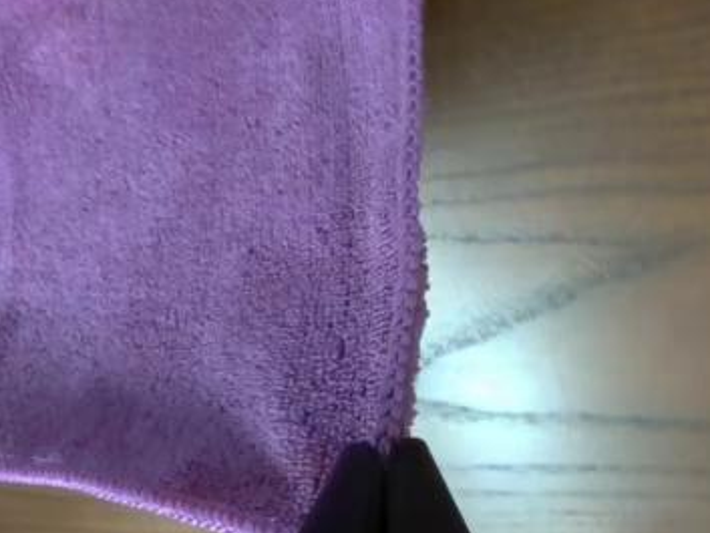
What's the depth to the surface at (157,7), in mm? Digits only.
190
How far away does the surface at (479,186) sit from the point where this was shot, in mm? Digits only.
193
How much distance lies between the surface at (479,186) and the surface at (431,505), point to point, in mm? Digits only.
131
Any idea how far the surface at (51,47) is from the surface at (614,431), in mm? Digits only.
221
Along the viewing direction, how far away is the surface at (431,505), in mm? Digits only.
76
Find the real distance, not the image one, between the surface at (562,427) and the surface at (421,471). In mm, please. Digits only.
148
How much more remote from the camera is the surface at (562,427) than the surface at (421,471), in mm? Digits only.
132
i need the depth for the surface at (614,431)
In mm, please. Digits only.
213
